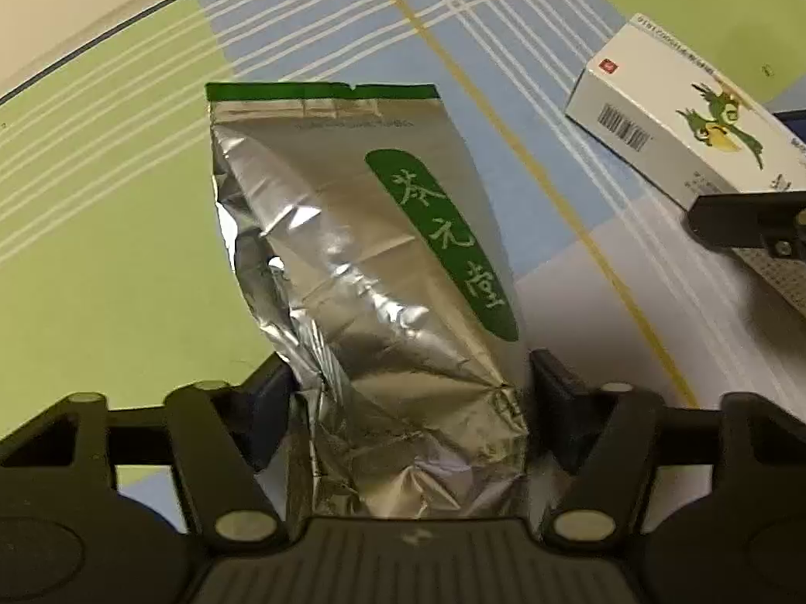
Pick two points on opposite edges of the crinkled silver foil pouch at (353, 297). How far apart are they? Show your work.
Real size ≈ 6.1 cm
Edges: (258, 319), (505, 263)
Size in the image = sqrt((505 - 258)^2 + (319 - 263)^2) = 253 px
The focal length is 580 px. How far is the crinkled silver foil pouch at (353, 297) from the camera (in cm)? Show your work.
Depth = focal length * real size / size in the image = 580 * 6.1 / 253 = 14.0 cm
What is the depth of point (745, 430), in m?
0.077
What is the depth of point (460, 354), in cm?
11.9
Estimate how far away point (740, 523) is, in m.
0.055
